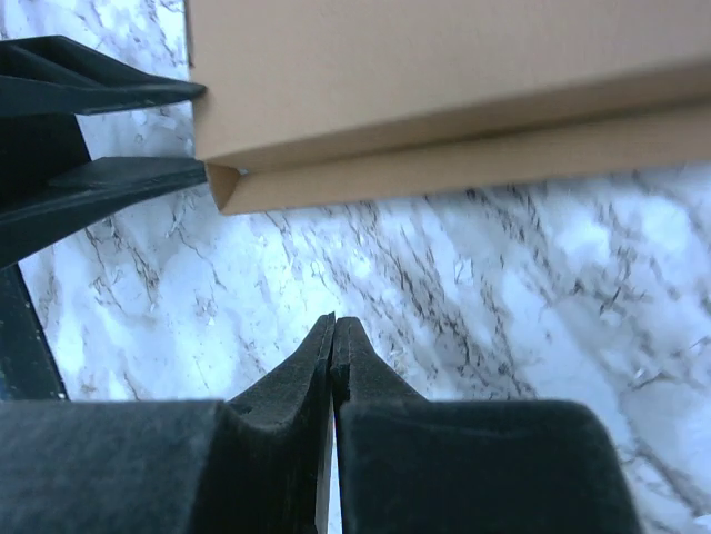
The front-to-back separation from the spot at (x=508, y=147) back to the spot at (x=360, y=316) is 3.9 cm.
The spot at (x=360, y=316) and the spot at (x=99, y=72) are 16.2 cm apart.
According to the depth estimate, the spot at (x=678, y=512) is 15.6 cm from the camera.
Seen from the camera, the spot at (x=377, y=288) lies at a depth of 19.7 cm.
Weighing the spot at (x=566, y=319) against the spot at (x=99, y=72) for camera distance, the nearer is the spot at (x=566, y=319).
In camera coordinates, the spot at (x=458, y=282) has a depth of 18.2 cm.
